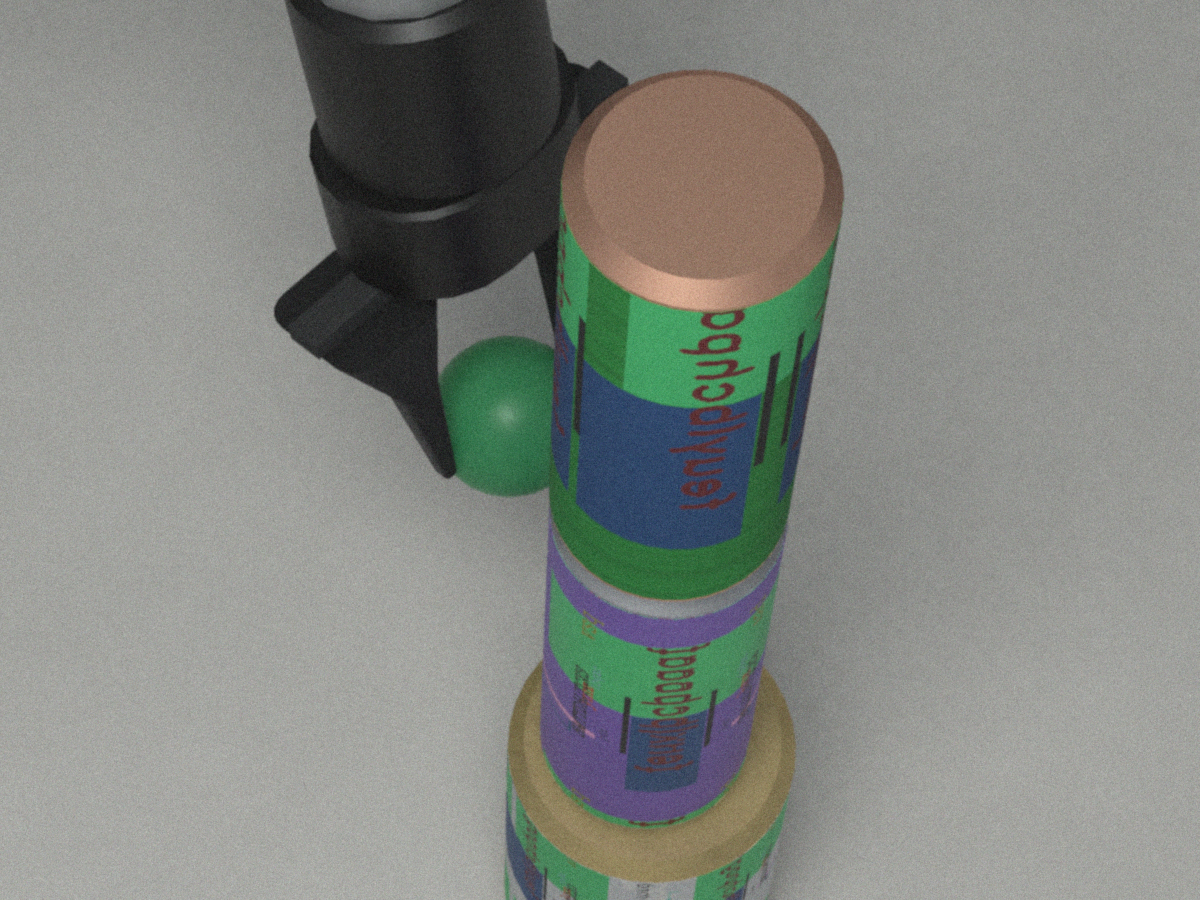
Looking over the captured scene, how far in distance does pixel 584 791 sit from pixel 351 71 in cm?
20.0

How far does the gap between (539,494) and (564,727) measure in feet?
0.69

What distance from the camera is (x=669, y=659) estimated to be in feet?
2.53

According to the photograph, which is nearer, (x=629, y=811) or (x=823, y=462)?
(x=629, y=811)

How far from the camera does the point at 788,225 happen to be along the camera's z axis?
25.09 inches

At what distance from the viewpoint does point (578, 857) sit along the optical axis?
86.7cm

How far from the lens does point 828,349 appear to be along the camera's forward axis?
106.0 centimetres

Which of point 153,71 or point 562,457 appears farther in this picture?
point 153,71

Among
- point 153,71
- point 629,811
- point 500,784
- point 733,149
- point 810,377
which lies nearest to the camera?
point 733,149

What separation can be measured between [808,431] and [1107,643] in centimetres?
11.1

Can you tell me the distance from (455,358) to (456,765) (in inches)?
5.68

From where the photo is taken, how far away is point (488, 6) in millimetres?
750

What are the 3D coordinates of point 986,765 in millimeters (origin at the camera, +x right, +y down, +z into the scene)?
(112, 91, 998)

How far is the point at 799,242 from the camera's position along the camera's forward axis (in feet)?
2.08

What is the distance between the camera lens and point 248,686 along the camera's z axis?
1.00 meters

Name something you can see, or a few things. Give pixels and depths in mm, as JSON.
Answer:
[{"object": "can", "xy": [687, 328], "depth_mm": 639}]

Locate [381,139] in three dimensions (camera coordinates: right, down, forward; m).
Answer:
(-0.049, -0.070, 0.776)

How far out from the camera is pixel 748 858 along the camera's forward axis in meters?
0.88
